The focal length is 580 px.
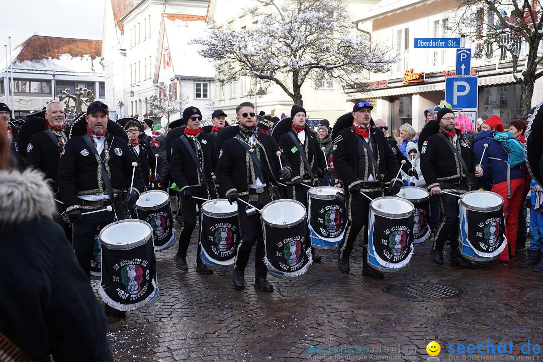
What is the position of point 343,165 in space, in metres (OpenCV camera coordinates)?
(0.85, -0.19, 6.86)

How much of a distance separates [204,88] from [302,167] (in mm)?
44014

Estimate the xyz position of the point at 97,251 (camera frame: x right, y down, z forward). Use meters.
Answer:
(-1.77, 0.71, 5.91)

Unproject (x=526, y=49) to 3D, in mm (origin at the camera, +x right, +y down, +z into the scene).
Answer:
(8359, -4332, 19047)

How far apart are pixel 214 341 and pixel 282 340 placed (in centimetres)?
56

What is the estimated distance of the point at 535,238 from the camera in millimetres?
7383

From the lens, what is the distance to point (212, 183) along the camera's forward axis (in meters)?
9.24

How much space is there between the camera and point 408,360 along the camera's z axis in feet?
14.2

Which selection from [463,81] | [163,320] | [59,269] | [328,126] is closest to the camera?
[59,269]

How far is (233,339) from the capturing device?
4.85m

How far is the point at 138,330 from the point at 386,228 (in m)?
2.81

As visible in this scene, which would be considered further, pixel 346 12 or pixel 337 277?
pixel 346 12

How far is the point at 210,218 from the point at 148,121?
1045 centimetres

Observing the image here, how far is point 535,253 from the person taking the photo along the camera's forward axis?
24.3 ft

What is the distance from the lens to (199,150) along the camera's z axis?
8.16 metres

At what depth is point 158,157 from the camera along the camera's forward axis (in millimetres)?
11750

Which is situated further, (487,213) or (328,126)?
(328,126)

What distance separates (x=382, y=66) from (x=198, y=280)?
16575 mm

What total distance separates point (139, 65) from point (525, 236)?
203 ft

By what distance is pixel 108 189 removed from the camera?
18.4 feet

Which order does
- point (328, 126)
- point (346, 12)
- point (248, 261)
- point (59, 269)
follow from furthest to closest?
point (346, 12)
point (328, 126)
point (248, 261)
point (59, 269)

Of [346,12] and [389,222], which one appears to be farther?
[346,12]

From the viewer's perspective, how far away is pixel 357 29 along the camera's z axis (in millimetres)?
27219
